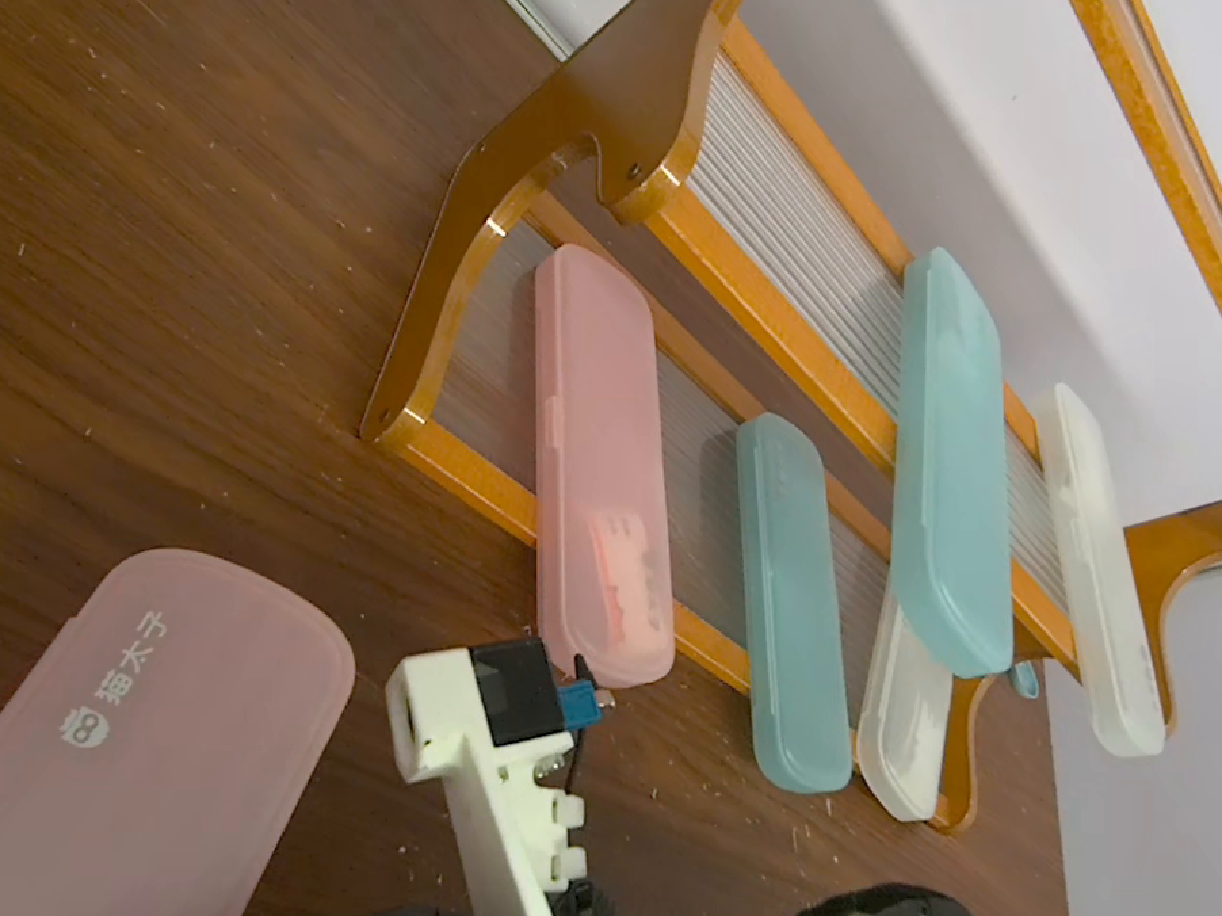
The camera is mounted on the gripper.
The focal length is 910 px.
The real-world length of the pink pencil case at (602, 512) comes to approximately 21.8cm.
